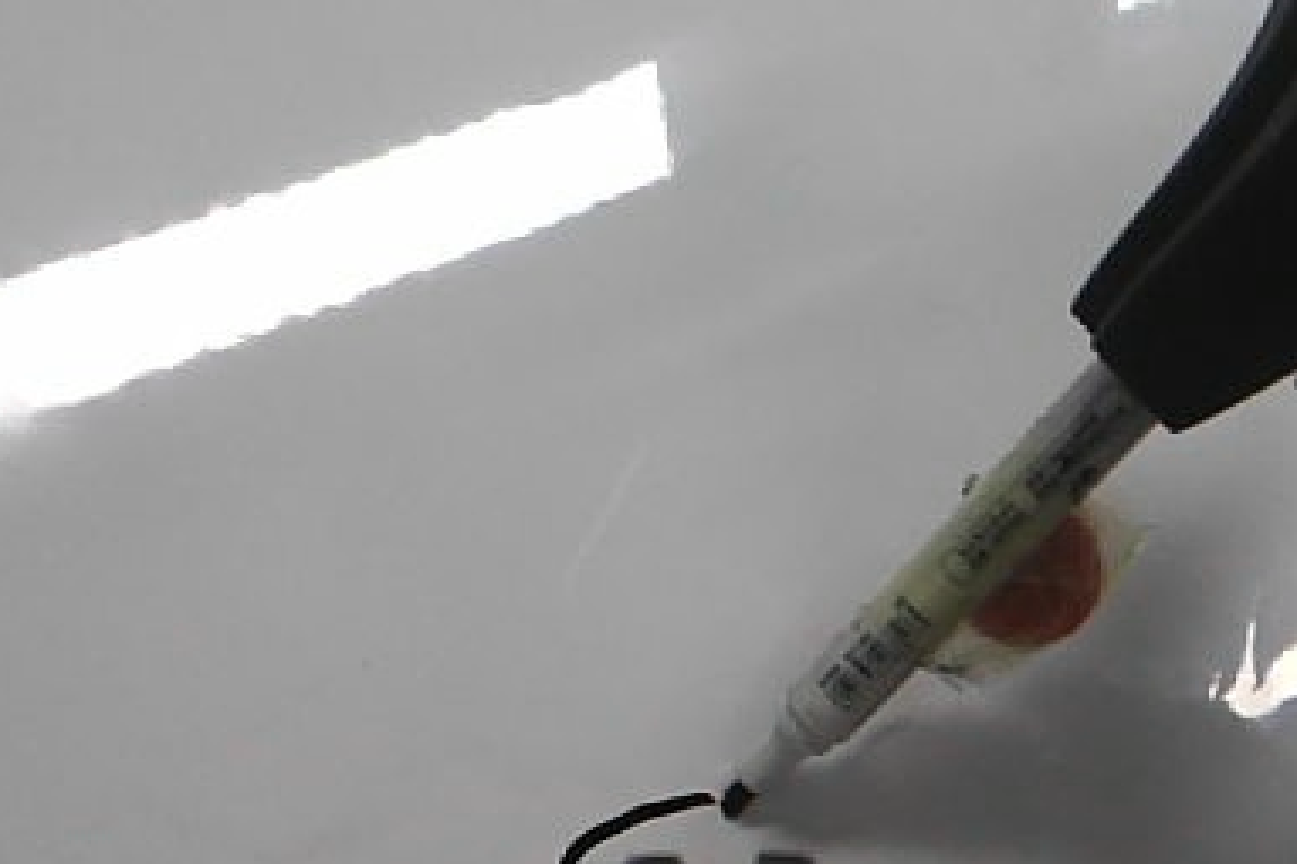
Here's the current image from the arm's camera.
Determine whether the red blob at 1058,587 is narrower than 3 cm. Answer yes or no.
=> yes
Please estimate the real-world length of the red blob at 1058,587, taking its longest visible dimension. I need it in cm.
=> around 2.3 cm
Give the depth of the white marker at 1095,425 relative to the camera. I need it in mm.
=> Its depth is about 264 mm.
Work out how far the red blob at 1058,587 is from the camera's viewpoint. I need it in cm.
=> It's about 28.3 cm away.
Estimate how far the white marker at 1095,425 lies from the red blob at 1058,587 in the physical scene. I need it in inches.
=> Looks like 1.3 in.
